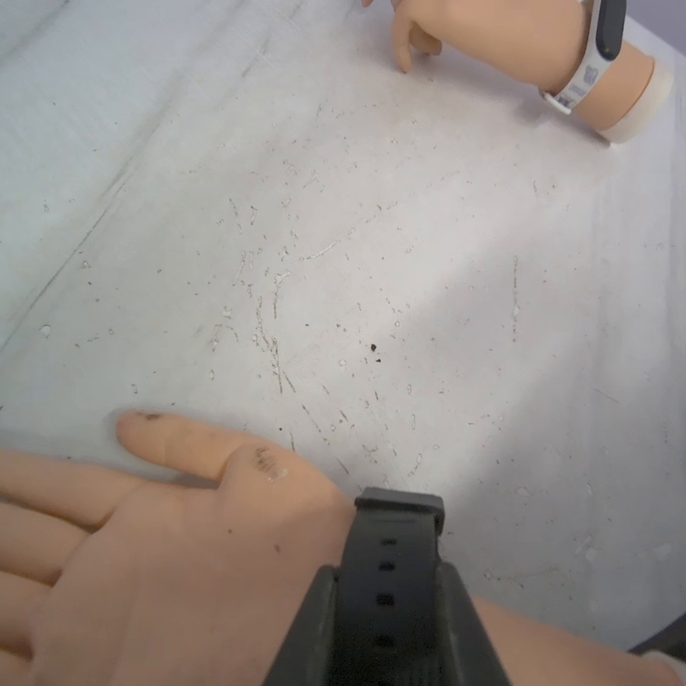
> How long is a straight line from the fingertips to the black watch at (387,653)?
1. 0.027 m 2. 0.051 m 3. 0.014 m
3
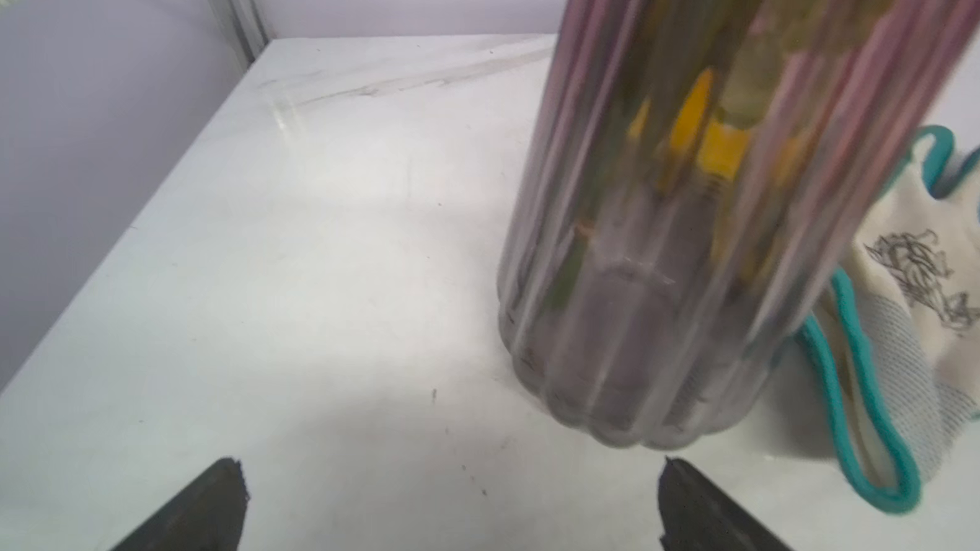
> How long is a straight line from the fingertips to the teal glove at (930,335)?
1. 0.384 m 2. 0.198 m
2
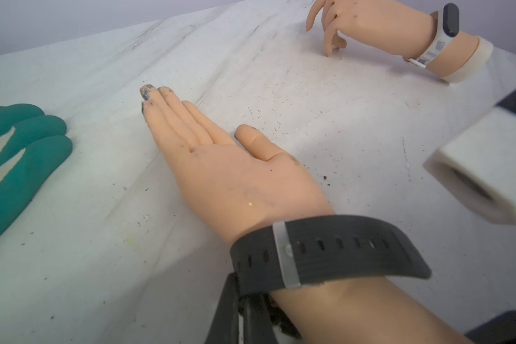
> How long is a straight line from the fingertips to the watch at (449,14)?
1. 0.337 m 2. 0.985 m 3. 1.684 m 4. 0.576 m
1
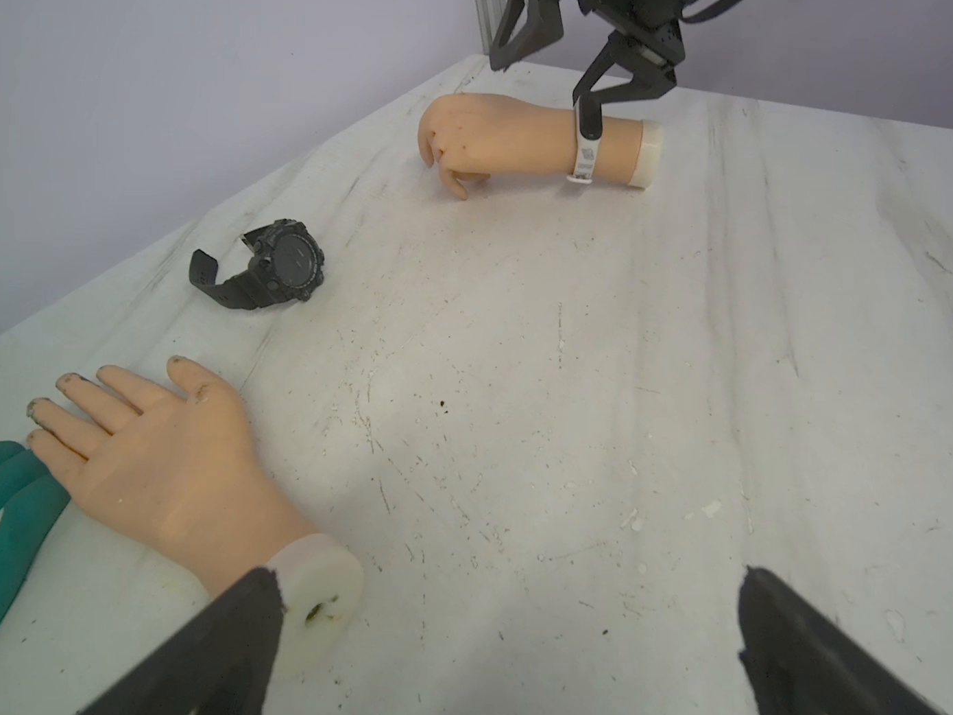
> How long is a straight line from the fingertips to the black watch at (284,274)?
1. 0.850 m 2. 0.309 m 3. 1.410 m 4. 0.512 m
2
